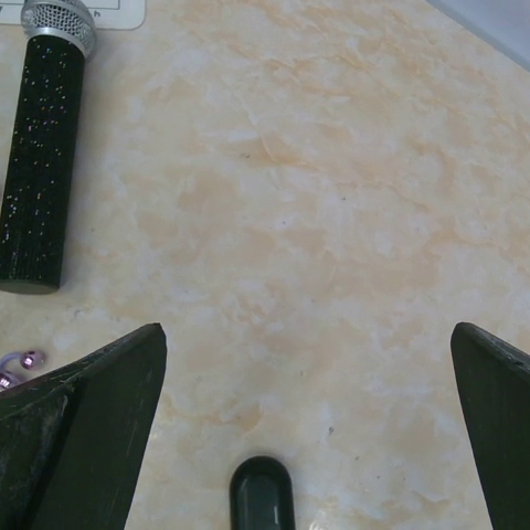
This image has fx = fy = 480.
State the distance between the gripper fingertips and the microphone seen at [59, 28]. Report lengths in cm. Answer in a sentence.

That's about 33.5cm.

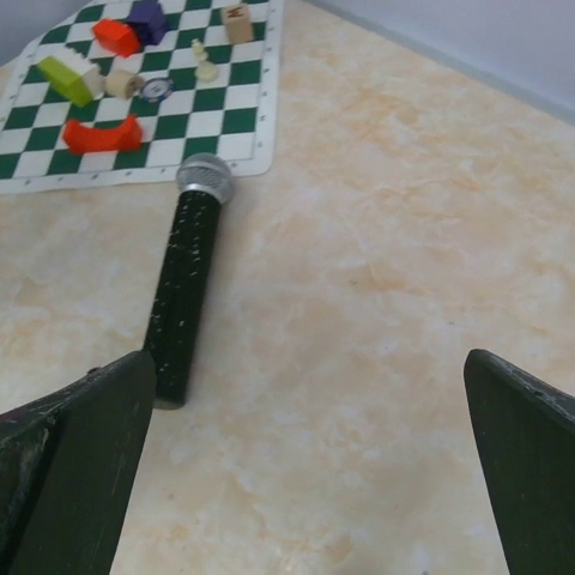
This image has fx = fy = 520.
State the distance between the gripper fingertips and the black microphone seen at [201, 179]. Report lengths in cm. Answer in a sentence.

That's about 34.4cm.

